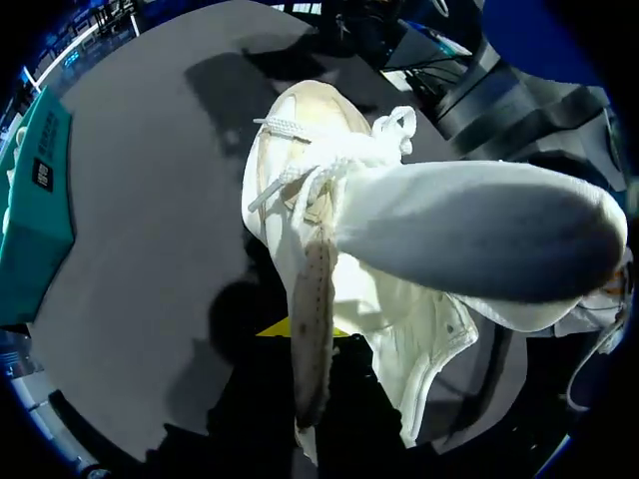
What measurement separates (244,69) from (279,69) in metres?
0.058

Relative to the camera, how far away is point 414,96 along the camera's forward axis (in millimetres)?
621

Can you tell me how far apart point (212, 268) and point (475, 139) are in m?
0.721

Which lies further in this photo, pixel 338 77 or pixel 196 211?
pixel 338 77

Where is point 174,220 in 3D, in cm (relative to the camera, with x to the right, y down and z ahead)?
(-15.3, -2.1, 19.7)

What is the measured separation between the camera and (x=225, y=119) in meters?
0.228

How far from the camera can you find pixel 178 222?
0.198m

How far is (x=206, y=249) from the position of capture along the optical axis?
0.657 ft

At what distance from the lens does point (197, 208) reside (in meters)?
0.205

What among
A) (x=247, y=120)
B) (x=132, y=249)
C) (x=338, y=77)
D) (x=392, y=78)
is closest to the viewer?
(x=132, y=249)

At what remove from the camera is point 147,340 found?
165 mm

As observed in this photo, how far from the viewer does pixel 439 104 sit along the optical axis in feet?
1.784

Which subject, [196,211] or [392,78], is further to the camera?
[392,78]

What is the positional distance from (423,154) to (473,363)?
1.238 feet

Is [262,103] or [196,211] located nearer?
[196,211]

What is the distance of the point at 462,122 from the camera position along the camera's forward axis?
0.452m

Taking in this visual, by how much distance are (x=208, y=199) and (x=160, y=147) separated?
0.377 ft

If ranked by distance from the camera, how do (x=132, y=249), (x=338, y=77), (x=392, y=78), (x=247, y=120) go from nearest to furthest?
(x=132, y=249)
(x=247, y=120)
(x=338, y=77)
(x=392, y=78)

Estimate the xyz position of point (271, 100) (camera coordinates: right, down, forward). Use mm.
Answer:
(-59, -194, 246)

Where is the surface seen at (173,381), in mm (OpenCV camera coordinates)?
(-163, 166, 163)

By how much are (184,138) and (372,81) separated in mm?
328

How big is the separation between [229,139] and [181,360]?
0.875 feet

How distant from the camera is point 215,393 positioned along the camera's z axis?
0.564 feet
